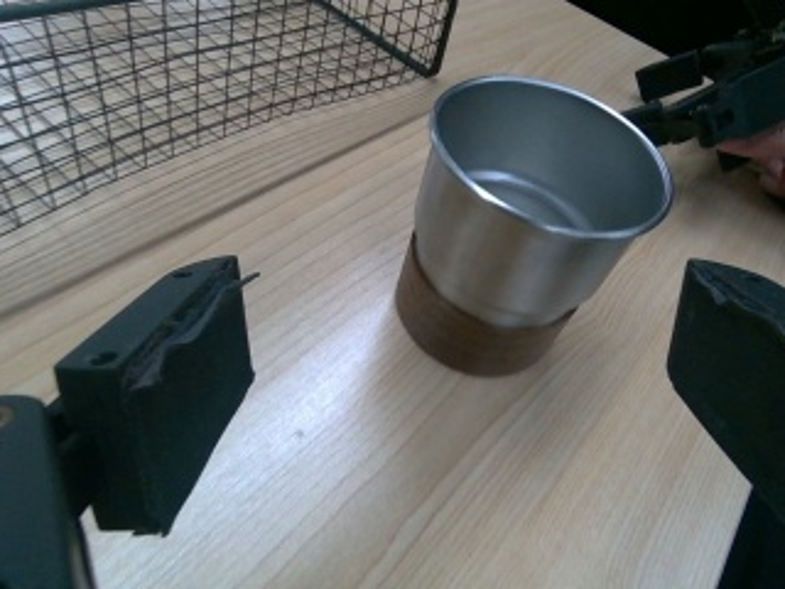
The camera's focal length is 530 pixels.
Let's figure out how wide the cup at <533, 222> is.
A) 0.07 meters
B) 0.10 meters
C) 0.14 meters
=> A)
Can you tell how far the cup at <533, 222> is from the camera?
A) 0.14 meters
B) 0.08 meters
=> A)
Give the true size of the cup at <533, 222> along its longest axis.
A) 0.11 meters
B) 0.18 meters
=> A)
